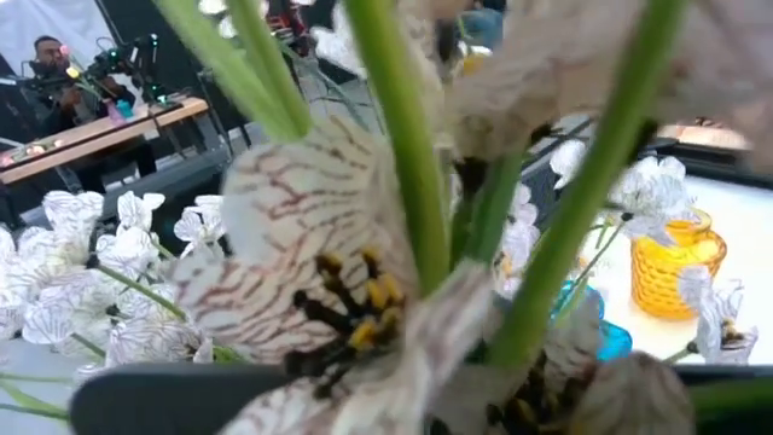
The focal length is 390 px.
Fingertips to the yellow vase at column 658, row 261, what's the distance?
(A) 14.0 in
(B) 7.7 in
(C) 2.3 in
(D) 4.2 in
(A)
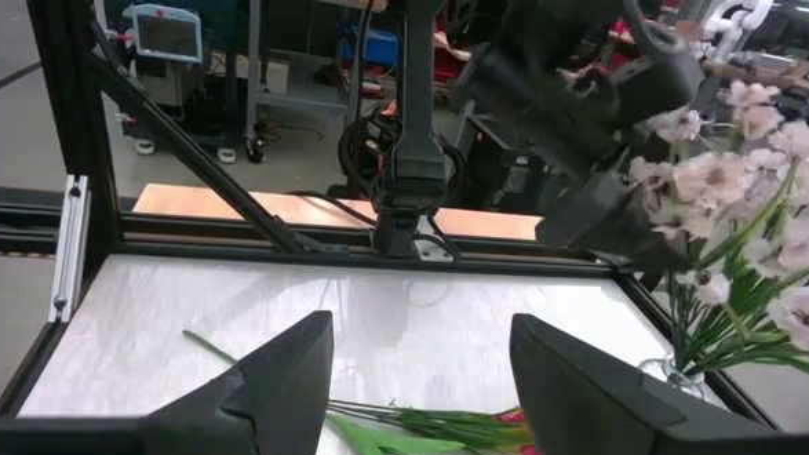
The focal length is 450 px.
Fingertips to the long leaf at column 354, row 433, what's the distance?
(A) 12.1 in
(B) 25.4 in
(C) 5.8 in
(A)
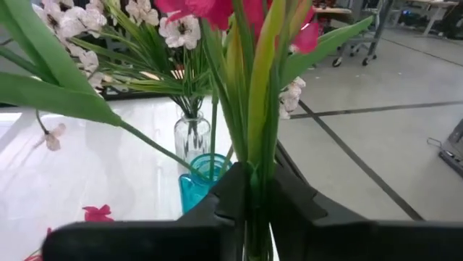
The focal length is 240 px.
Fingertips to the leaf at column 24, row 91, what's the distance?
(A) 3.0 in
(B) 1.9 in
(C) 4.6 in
(C)
